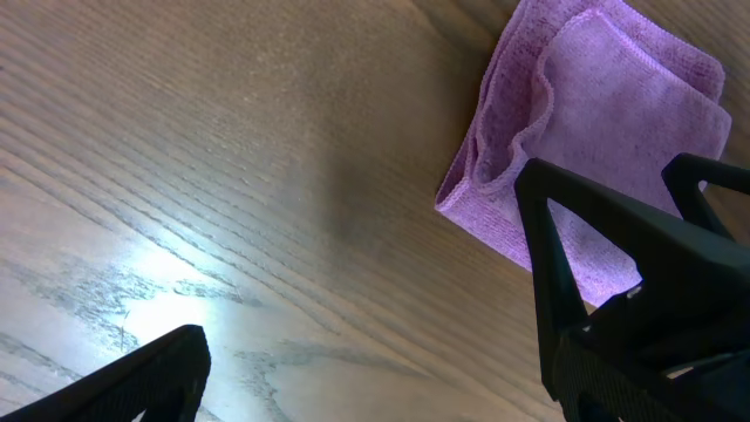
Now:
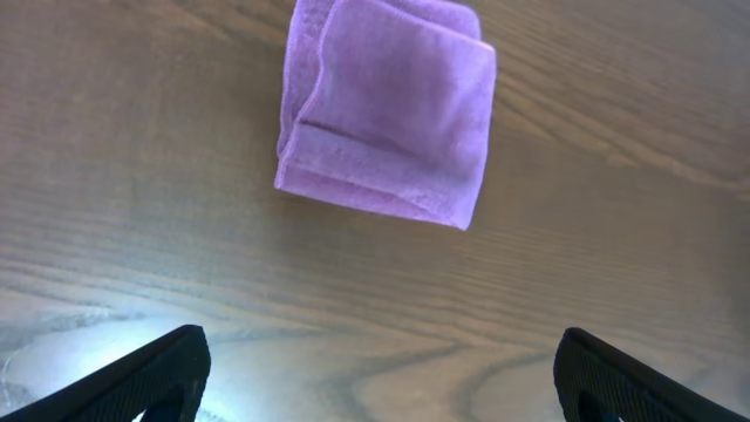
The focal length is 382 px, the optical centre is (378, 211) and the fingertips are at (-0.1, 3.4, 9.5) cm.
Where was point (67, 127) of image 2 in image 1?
[243, 85]
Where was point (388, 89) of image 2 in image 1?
[592, 136]
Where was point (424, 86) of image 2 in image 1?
[632, 143]
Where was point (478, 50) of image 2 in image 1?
[713, 117]
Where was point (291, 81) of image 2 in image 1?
[493, 100]
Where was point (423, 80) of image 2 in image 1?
[633, 136]
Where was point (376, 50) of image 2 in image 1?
[595, 89]
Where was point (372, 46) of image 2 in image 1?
[592, 82]
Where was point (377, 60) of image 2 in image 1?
[592, 100]
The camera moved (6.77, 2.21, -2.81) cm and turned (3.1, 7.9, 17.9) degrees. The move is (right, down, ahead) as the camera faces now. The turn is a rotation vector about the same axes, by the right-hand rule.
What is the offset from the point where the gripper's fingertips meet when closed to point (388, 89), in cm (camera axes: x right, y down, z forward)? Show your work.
In image 1: (592, 136)
Lens distortion: small
Without the rotation = (592, 136) rotated by (-3.1, -7.9, -17.9) degrees = (499, 111)
Shift in x = 499 - 388 = 111 px
Pixels from centre = 499 - 378 = 121 px
Depth = (focal length · move right - pixels from centre · move ahead) / shift = (382 · 6.77 - 121 · (-2.81)) / 111 = (2586.14 - (-340.01)) / 111 = 2926.15 / 111 = 26.4 cm
Right of the camera = (x - centre x) · depth / focal length = (388 - 378) · 26.4 / 382 = 0.7 cm
Down from the camera = (y - centre y) · depth / focal length = (89 - 211) · 26.4 / 382 = -8.4 cm
Offset = (right, down, depth) - fingertips = (0.7, -8.4, 26.4) - (-0.1, 3.4, 9.5) = (0.8, -11.8, 16.9) cm
Between the fingers? no
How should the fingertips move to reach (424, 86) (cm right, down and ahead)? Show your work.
In image 1: (632, 143)
Lens distortion: small
Without the rotation = (632, 143) rotated by (-3.1, -7.9, -17.9) degrees = (534, 107)
Shift in x = 534 - 424 = 110 px
Pixels from centre = 534 - 378 = 156 px
Depth = (focal length · move right - pixels from centre · move ahead) / shift = (382 · 6.77 - 156 · (-2.81)) / 110 = (2586.14 - (-438.36)) / 110 = 3024.5 / 110 = 27.5 cm
Right of the camera = (x - centre x) · depth / focal length = (424 - 378) · 27.5 / 382 = 3.3 cm
Down from the camera = (y - centre y) · depth / focal length = (86 - 211) · 27.5 / 382 = -9.0 cm
Offset = (right, down, depth) - fingertips = (3.3, -9.0, 27.5) - (-0.1, 3.4, 9.5) = (3.4, -12.4, 18.0) cm
Between the fingers? no
